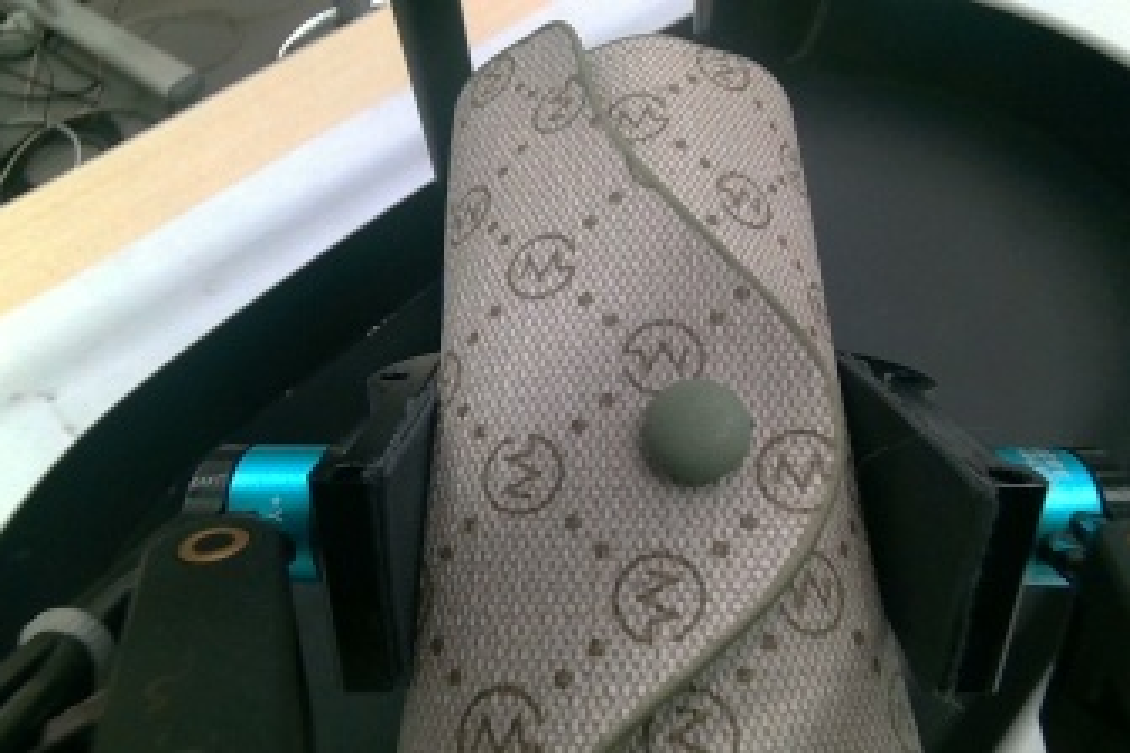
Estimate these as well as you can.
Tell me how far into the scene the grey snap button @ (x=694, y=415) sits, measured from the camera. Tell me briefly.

Seen from the camera, the grey snap button @ (x=694, y=415) lies at a depth of 8.5 cm.

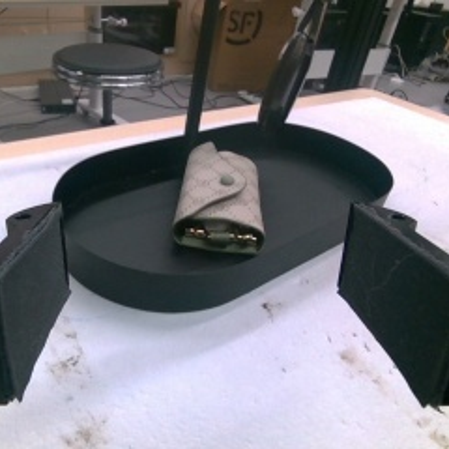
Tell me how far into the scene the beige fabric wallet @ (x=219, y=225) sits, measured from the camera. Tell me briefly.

Seen from the camera, the beige fabric wallet @ (x=219, y=225) lies at a depth of 27.5 cm.

